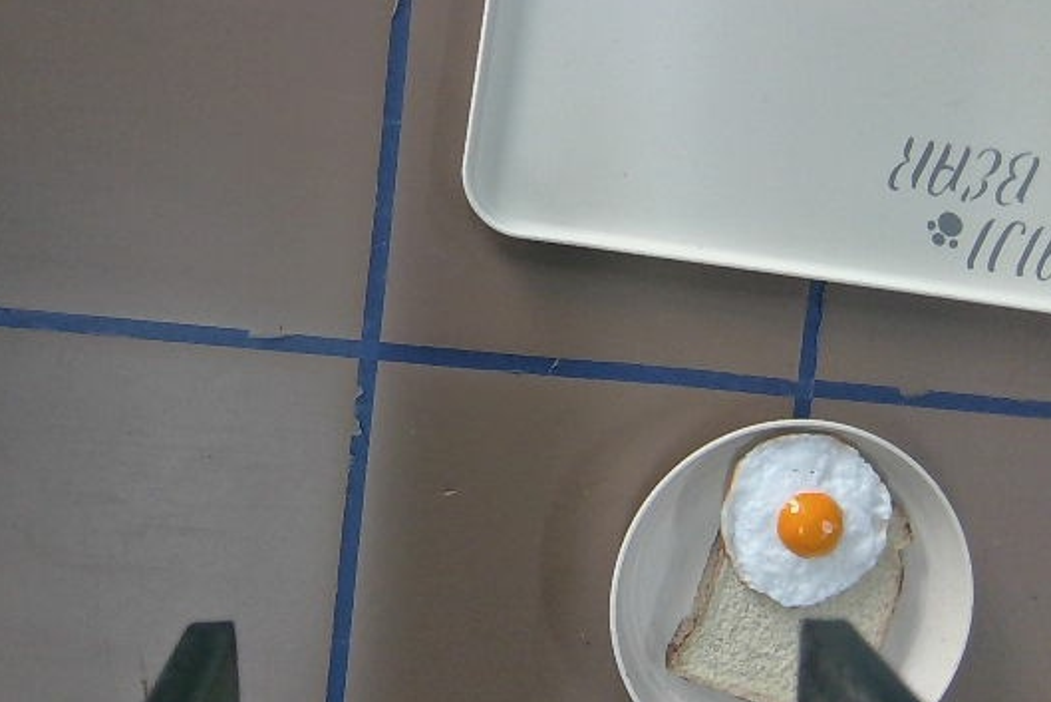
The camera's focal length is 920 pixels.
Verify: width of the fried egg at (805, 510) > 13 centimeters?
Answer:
no
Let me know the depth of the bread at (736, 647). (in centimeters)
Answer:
49.6 centimeters
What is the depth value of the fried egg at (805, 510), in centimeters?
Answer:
47.8 centimeters
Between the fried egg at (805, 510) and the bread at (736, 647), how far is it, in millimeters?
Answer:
85 millimeters
